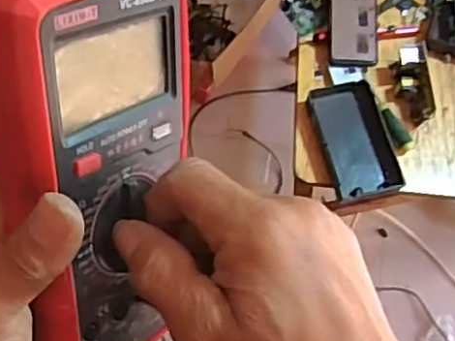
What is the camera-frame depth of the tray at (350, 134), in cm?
99.7
